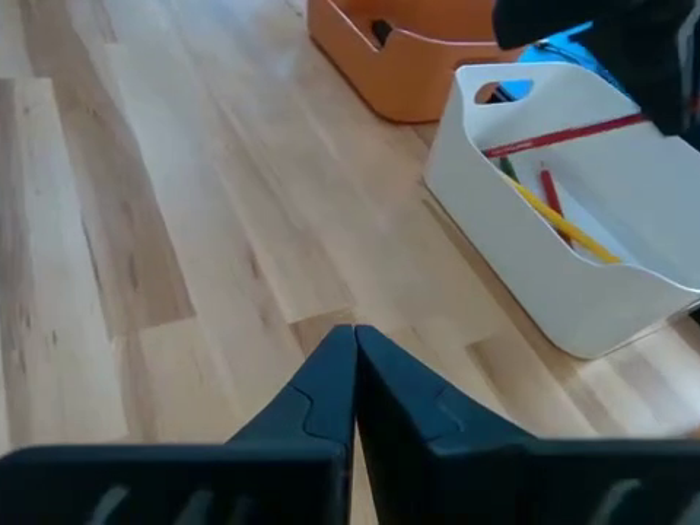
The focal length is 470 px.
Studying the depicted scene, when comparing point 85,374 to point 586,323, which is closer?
point 85,374

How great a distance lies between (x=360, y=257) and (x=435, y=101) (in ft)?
0.568

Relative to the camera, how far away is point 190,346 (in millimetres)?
226

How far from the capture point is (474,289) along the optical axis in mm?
306

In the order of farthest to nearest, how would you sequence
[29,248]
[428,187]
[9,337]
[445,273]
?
[428,187] > [445,273] > [29,248] > [9,337]

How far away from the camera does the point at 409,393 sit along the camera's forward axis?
0.241 feet

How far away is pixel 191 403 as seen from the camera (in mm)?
209

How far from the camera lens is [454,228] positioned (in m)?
0.340

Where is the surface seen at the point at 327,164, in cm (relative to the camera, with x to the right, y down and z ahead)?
(-1.7, -7.2, 34.8)

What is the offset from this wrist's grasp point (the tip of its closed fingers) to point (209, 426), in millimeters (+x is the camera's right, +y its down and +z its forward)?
(-64, 54, 95)

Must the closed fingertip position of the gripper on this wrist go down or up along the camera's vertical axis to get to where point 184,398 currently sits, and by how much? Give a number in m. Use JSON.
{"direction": "down", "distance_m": 0.043}

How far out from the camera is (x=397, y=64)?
0.361 m

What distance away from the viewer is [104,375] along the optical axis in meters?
0.205

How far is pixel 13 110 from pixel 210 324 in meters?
0.210

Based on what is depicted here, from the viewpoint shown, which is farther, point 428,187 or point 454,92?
point 428,187

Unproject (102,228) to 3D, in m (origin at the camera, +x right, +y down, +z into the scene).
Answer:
(-0.139, -0.019, 0.256)

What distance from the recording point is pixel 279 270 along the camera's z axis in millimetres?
272

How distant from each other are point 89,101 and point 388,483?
34.4 cm

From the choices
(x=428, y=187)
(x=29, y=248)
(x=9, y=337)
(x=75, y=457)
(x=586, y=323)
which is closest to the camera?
(x=75, y=457)

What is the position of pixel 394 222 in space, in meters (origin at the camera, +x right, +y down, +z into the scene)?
(0.030, -0.027, 0.326)

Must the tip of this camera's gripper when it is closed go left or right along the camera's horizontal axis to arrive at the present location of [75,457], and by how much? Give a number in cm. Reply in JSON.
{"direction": "left", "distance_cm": 2.2}

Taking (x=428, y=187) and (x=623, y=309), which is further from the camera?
(x=428, y=187)

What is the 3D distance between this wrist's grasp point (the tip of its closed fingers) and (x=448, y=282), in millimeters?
203

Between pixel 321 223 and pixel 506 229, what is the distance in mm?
115

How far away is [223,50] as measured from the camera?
41.2cm

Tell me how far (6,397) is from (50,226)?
99mm

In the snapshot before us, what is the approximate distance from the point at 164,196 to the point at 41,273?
84 millimetres
